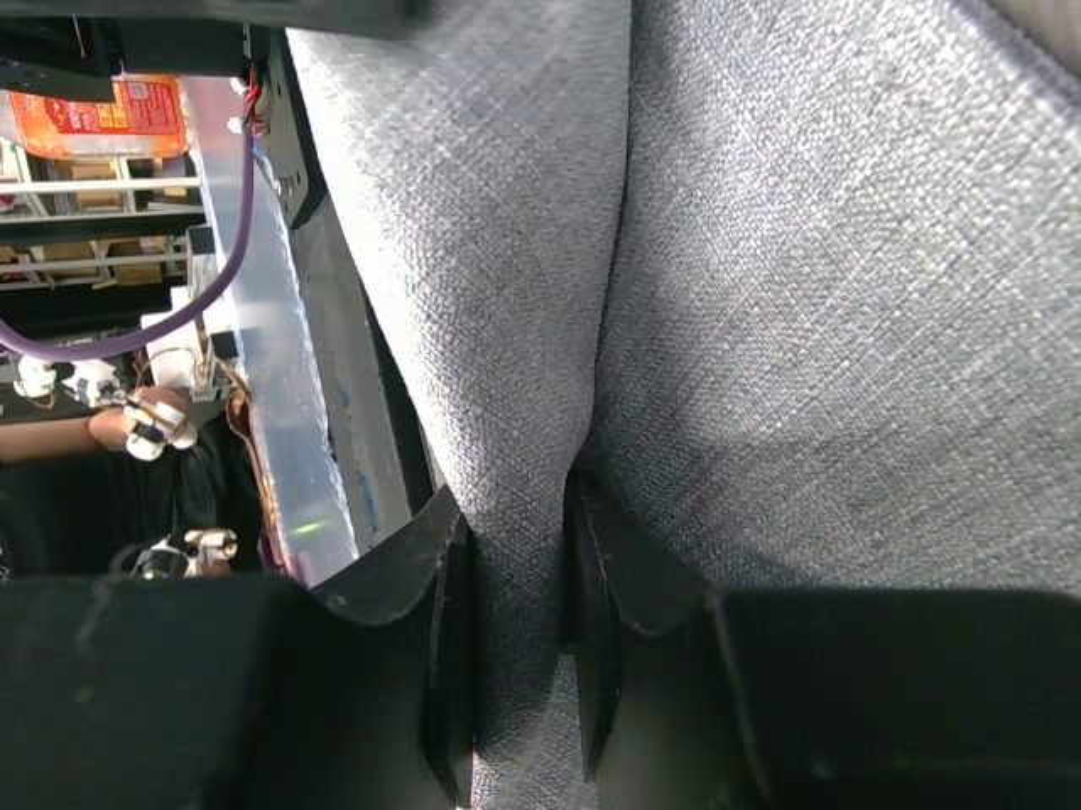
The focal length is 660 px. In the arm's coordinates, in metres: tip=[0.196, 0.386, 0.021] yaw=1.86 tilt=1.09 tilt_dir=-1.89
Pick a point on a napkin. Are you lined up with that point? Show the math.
Napkin: pixel (811, 304)
Spot straight below the gripper: (568, 473)
Offset right in the image ~ 0.060 m
Offset up in the image ~ 0.050 m
Image right, in the arm's axes = (cos(yaw), sin(yaw)) = (cos(1.86), sin(1.86)) = (-0.285, 0.958)
Image up, in the arm's axes = (-sin(yaw), cos(yaw)) = (-0.958, -0.285)
Move = offset right * image right + offset up * image up = 0.060 * (-0.285, 0.958) + 0.050 * (-0.958, -0.285) = (-0.065, 0.043) m
Goal = tip + move = (0.196, 0.386) + (-0.065, 0.043) = (0.131, 0.429) m
Length of the move = sqrt((-0.065)**2 + 0.043**2) = 0.078 m
Lined up (within 0.02 m)? 0.078 >= 0.02, so no
